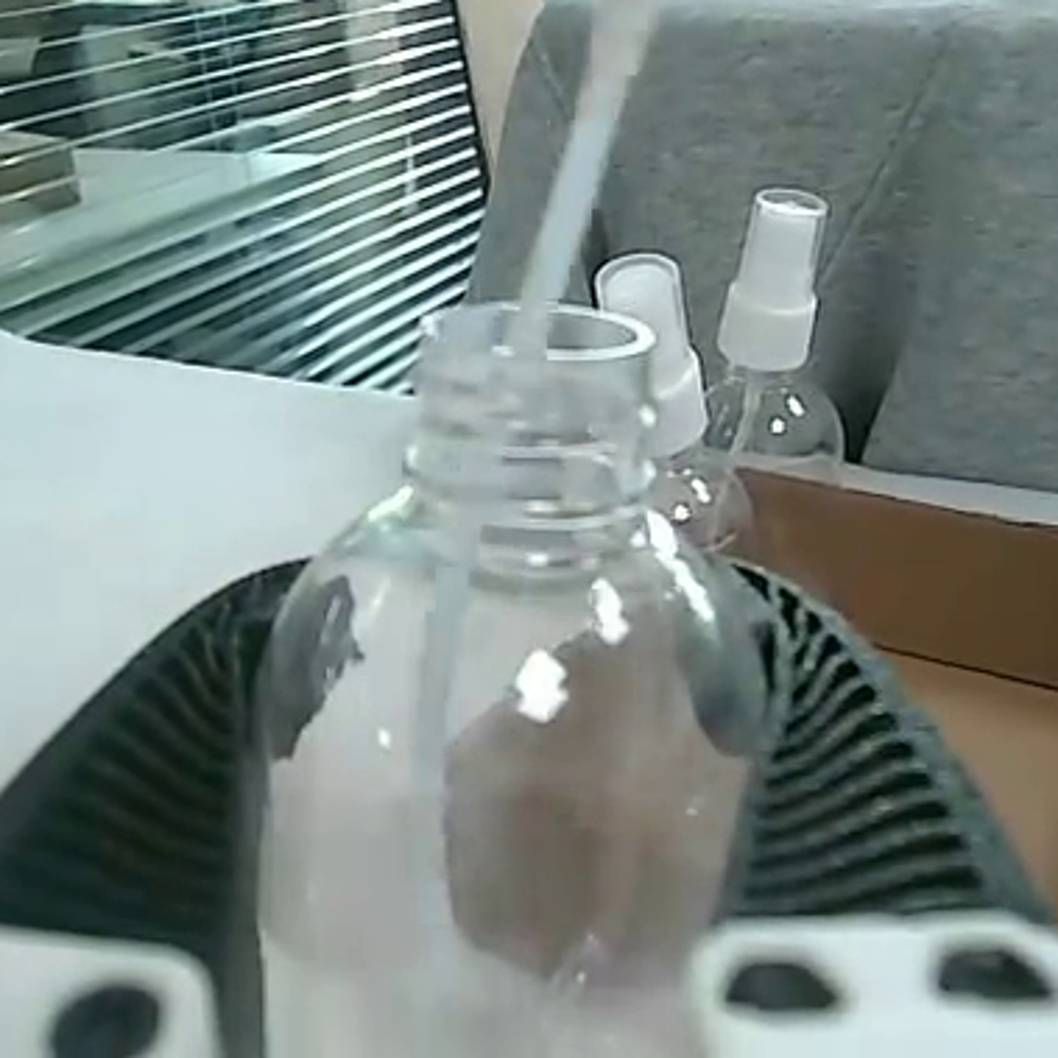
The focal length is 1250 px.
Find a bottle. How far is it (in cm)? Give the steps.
Location: (512, 710)
Edge pixels: (261, 682), (763, 682)
Span in the image = 763 - 261 = 502 px
Physical span ~ 4.3 cm
Depth = focal length * physical span / span in the image = 1250 * 4.3 / 502 = 10.7 cm
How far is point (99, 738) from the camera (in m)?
0.095
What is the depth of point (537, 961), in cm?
10.7
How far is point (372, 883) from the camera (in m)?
0.105
